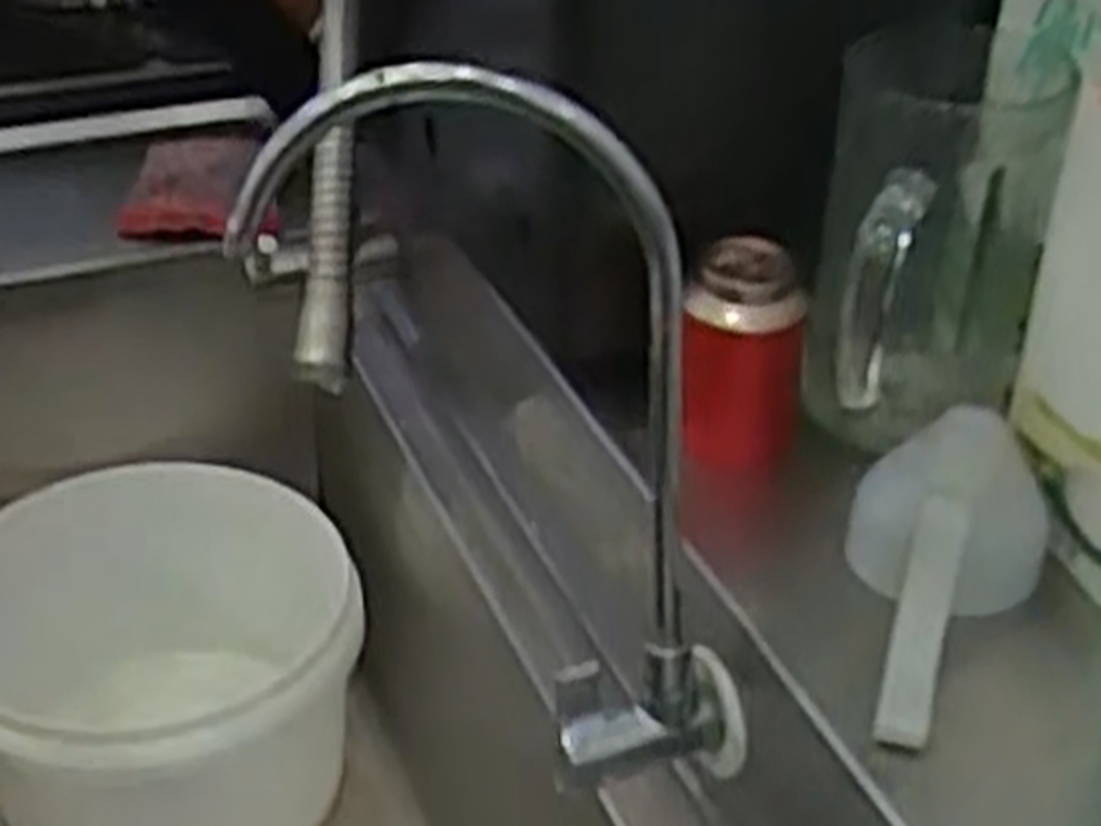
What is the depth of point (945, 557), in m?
0.448
